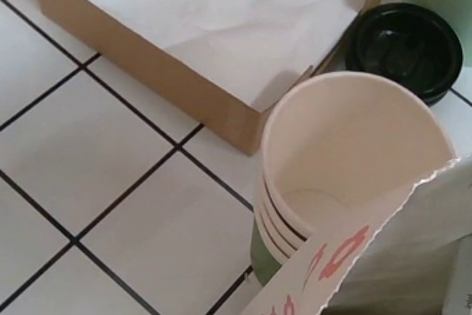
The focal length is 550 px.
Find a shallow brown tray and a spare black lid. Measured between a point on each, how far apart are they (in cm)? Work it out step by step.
Shallow brown tray: at (146, 64), depth ≈ 39.0 cm
Spare black lid: at (403, 46), depth ≈ 44.5 cm
Offset across the image ≈ 20.0 cm
Depth offset = 44.5 - 39.0 = 5.5 cm
Total distance = √(offset across the image² + depth offset²) = √(20.0² + 5.5²) = 20.7 cm
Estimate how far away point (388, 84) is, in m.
0.252
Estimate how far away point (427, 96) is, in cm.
42.3
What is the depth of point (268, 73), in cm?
39.6
